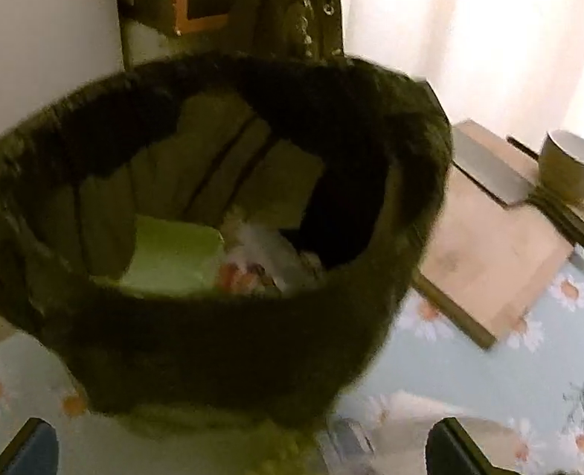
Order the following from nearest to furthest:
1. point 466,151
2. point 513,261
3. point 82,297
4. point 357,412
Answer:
1. point 82,297
2. point 357,412
3. point 513,261
4. point 466,151

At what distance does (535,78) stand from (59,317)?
979mm

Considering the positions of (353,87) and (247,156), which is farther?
(247,156)

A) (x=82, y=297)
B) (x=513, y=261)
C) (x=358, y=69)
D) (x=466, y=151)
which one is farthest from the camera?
(x=466, y=151)

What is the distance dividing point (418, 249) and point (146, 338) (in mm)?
115

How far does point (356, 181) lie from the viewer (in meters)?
0.33

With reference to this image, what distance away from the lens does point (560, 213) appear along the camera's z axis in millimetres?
493

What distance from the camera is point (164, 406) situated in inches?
7.69

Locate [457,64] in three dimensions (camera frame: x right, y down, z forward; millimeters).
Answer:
(388, -407, 967)

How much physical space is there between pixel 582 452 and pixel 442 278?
0.21 metres

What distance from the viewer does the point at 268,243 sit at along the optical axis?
1.217 feet

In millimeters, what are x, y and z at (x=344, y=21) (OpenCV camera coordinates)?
(151, -575, 1124)

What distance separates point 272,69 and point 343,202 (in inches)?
4.44

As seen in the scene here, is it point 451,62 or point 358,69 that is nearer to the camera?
point 358,69

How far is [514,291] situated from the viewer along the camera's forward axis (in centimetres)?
41.0

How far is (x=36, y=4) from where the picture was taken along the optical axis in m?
0.91

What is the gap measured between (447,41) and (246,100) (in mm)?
812

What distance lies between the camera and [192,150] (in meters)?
0.36

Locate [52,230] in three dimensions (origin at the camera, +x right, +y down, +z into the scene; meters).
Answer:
(-0.151, -0.008, 0.264)

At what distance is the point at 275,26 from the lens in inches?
36.19

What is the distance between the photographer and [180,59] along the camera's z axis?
0.31 m

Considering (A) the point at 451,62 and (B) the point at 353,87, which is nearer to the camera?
(B) the point at 353,87

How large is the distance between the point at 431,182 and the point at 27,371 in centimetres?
32.0
